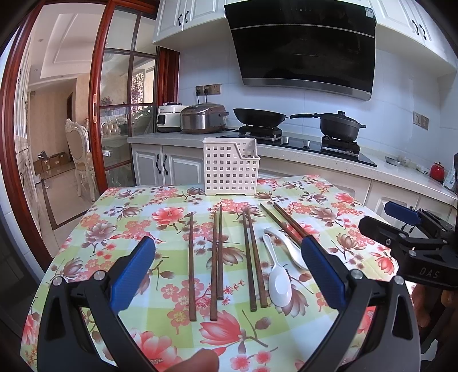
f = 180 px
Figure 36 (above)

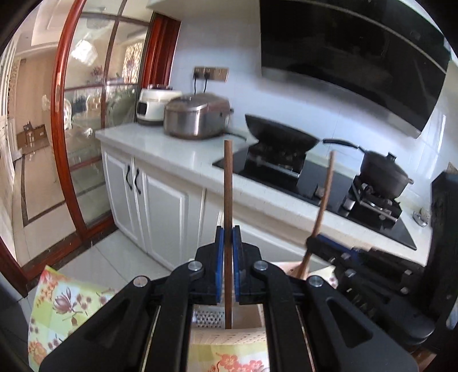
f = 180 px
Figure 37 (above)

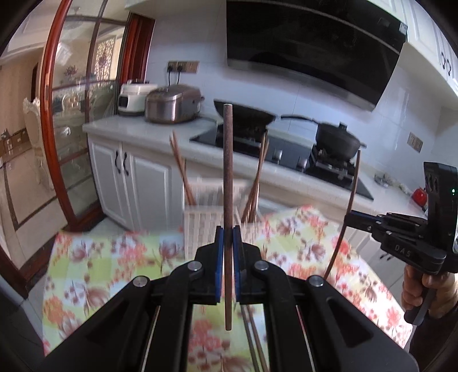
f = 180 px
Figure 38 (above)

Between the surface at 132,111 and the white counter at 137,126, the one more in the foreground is the white counter at 137,126.
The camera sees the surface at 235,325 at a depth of 0.23m.
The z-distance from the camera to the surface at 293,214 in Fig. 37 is 0.41m.
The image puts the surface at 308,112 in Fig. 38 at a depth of 0.92m.
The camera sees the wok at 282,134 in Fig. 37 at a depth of 0.53m.
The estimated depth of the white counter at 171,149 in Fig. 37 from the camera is 0.64m.
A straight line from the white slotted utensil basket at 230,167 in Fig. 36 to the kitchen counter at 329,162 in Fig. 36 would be 0.41m long.
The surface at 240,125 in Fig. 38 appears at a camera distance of 0.75m.
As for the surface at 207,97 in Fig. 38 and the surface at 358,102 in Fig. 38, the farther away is the surface at 207,97 in Fig. 38.
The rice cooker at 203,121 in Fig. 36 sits 1.08m from the camera.
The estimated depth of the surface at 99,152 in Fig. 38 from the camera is 0.82m.
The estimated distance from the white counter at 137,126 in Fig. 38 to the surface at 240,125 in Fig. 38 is 0.52m.
